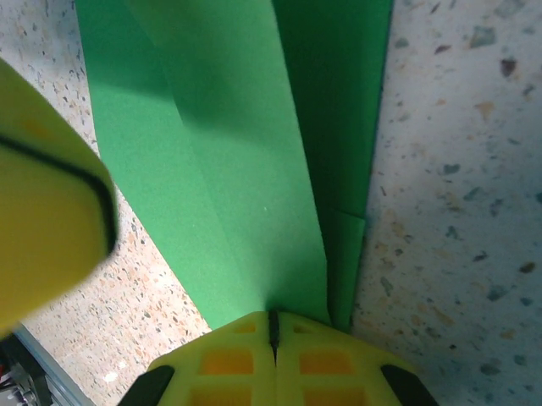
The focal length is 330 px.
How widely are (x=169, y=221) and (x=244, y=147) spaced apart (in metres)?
0.044

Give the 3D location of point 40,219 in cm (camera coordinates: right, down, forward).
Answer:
(-2.8, 0.2, 3.9)

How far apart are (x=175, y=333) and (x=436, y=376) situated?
0.097m

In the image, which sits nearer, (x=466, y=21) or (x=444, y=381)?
(x=466, y=21)

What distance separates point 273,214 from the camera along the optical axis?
0.257ft

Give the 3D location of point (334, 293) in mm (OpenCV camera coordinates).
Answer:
(15, 20, 77)

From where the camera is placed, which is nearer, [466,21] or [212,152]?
[466,21]

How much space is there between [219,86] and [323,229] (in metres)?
0.040

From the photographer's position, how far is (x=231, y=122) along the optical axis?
77 mm

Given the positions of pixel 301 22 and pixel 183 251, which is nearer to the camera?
pixel 301 22

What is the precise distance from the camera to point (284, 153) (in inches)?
2.80

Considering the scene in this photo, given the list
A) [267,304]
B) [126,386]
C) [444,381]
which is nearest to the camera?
[444,381]

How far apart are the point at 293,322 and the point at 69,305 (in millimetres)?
177

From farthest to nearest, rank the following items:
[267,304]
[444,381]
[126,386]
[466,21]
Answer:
[126,386] → [267,304] → [444,381] → [466,21]

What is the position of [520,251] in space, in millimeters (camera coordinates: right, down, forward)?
(41, 7, 54)

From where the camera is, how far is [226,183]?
8.4cm

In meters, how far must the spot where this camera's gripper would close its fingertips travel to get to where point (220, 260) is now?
0.025

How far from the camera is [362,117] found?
6.1 cm

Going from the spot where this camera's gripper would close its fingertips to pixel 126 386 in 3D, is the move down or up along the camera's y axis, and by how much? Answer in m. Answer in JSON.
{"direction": "down", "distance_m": 0.067}

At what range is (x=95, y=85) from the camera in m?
0.106

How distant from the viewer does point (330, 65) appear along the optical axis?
6.1 centimetres

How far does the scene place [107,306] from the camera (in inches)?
6.46

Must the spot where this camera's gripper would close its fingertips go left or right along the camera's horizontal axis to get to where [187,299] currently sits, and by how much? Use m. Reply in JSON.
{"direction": "left", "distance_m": 0.032}

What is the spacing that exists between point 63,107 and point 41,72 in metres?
0.017

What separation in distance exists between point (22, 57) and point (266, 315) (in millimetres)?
142

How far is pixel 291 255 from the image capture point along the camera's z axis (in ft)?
0.260

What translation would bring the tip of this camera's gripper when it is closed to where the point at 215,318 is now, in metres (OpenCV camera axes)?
(-0.020, 0.003, 0.017)
